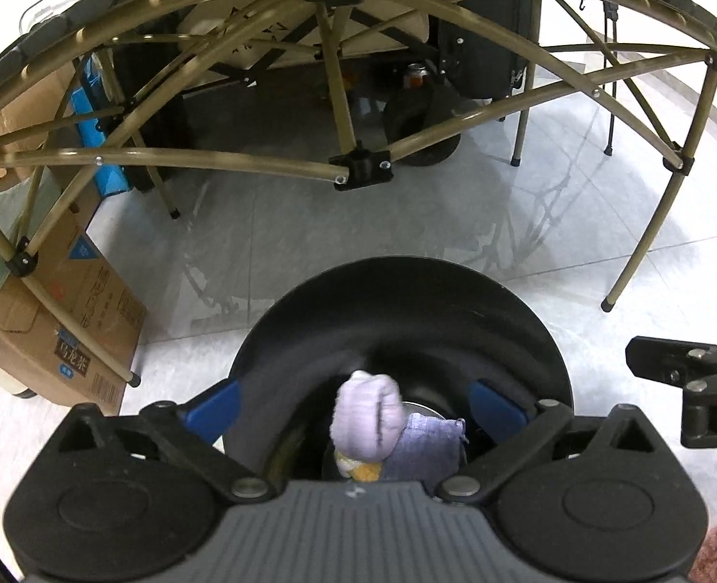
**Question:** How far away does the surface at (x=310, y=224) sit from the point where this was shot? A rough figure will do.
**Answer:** around 0.71 meters

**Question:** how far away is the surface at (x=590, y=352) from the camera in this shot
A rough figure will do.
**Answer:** around 0.49 meters

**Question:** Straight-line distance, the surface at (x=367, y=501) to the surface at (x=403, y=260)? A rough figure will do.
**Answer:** around 0.22 meters

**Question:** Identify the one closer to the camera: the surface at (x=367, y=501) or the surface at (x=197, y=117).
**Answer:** the surface at (x=367, y=501)

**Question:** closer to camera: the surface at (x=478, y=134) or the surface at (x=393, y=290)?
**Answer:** the surface at (x=393, y=290)

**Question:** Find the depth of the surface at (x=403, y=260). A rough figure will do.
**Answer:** around 0.27 meters

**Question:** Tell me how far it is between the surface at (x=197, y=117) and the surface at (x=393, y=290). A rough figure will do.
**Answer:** around 1.21 meters

